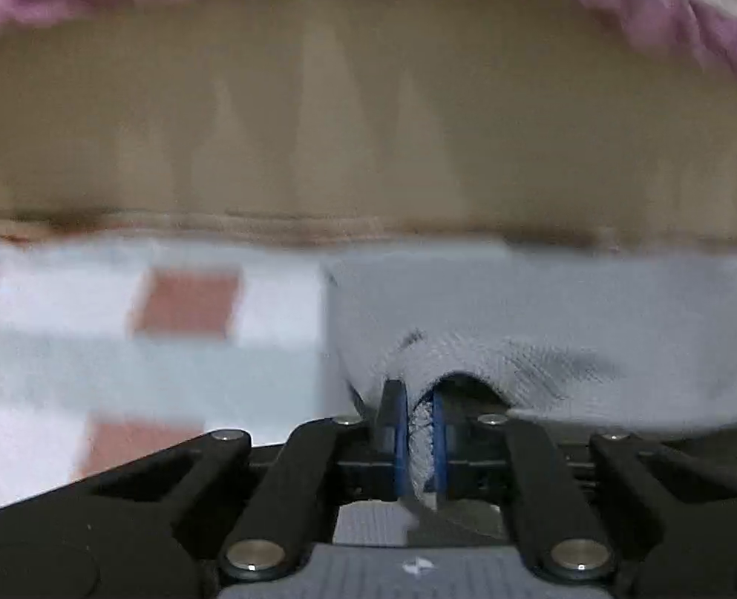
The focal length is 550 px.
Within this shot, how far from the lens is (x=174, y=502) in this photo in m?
0.07

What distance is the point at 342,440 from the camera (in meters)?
0.10

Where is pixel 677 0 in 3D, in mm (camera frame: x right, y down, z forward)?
(197, -193, 277)

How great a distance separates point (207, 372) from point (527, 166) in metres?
0.26

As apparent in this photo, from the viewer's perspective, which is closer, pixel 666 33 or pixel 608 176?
pixel 666 33

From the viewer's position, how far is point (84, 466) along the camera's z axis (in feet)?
0.83

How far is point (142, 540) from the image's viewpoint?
0.06m

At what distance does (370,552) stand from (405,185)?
1.153ft

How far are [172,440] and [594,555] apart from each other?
25.3 centimetres

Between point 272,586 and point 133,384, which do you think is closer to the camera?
point 272,586

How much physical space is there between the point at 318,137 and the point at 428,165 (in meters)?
0.08

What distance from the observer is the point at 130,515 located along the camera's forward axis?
6.9 centimetres

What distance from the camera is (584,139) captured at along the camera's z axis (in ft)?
1.19

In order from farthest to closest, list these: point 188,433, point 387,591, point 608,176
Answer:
point 608,176 > point 188,433 > point 387,591

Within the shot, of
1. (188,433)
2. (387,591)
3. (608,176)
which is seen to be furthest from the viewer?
(608,176)

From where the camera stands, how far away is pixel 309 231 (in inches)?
16.30

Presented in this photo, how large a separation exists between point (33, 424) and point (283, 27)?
28.8 centimetres

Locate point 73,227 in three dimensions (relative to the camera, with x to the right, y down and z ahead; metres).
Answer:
(-0.250, -0.057, 0.414)

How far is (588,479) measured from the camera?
0.09m

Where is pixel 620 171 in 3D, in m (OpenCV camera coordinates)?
(0.189, -0.096, 0.378)

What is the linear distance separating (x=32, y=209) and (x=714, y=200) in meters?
0.58

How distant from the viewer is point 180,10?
313 millimetres

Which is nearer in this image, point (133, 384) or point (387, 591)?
point (387, 591)
